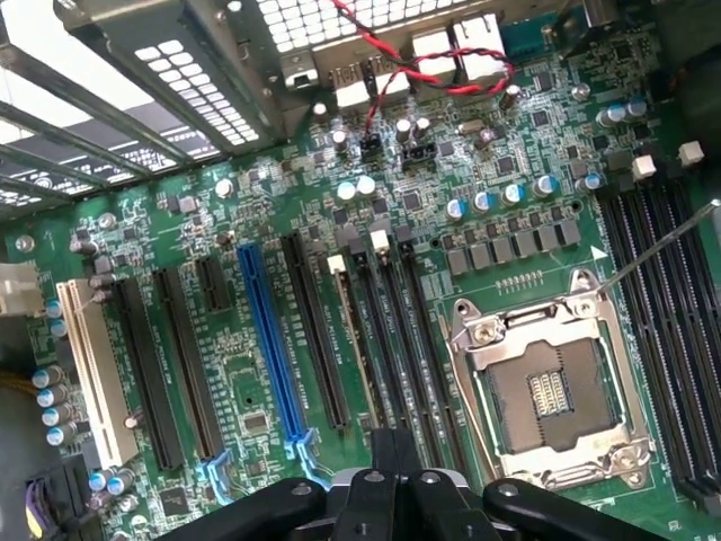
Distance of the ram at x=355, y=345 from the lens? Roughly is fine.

0.20 m

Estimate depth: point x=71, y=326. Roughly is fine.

0.20 m

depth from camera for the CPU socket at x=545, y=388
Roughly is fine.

0.20 m

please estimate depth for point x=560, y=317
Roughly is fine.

0.20 m

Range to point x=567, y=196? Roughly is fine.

0.20 m

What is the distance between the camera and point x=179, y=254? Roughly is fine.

0.21 m

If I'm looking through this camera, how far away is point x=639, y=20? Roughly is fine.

0.20 m

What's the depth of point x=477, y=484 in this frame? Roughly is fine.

0.20 m

